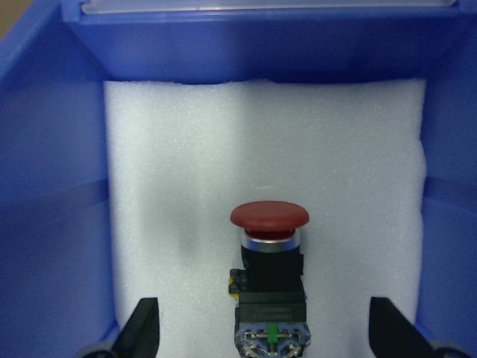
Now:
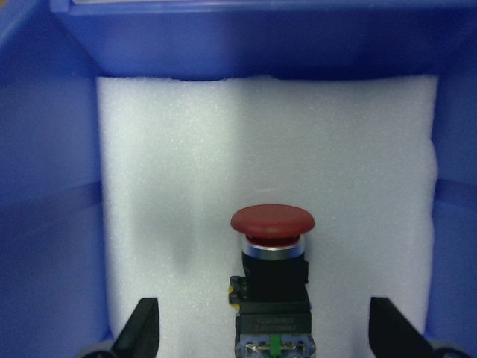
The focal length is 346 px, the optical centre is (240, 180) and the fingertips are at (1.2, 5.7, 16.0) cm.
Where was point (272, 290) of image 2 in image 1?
[269, 281]
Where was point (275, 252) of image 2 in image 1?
[272, 245]
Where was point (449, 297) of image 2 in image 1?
[437, 290]
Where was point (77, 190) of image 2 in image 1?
[85, 188]
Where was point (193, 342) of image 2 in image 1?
[195, 332]
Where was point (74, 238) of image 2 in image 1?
[83, 232]
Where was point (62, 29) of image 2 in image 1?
[73, 37]
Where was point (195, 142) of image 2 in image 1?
[197, 142]
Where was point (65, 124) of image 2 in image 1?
[75, 126]
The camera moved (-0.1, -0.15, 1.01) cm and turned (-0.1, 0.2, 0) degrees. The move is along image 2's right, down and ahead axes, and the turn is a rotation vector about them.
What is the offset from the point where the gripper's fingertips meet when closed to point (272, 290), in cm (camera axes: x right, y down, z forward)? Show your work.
Match in image 1: (269, 281)
Lens distortion: small
Corrected for the turn = (269, 281) rotated by (0.1, -0.2, 0) degrees = (268, 280)
Shift in y = 280 − 290 = -10 px
Pixels from centre = 280 − 180 = 100 px
Depth = (focal length × move down − pixels from centre × move ahead) / shift = (346 × (-0.15) − 100 × 1.01) / (-10) = (-51.9 − 101) / (-10) = -152.9 / (-10) = 15.3 cm
Right of the camera = (x − centre x) × depth / focal length = (272 − 240) × 15.3 / 346 = 1.4 cm
Down from the camera = (y − centre y) × depth / focal length = (290 − 180) × 15.3 / 346 = 4.9 cm
Offset = (right, down, depth) − fingertips = (1.4, 4.9, 15.3) − (1.2, 5.7, 16.0) = (0.2, -0.8, -0.7) cm
Would the fingertips close on that exact spot? yes
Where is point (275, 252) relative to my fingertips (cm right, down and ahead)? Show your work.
Match in image 1: (272, 245)
Lens distortion: small
Corrected for the turn = (272, 245) rotated by (0.1, -0.2, 0) degrees = (271, 244)
Shift in y = 244 − 252 = -8 px, too small to triangulate
Depth ≈ 15.0 cm
Right of the camera = (x − centre x) × depth / focal length = (275 − 240) × 15.0 / 346 = 1.5 cm
Down from the camera = (y − centre y) × depth / focal length = (252 − 180) × 15.0 / 346 = 3.1 cm
Offset = (right, down, depth) − fingertips = (1.5, 3.1, 15.0) − (1.2, 5.7, 16.0) = (0.3, -2.6, -1.0) cm
Would the fingertips close on that exact spot? no
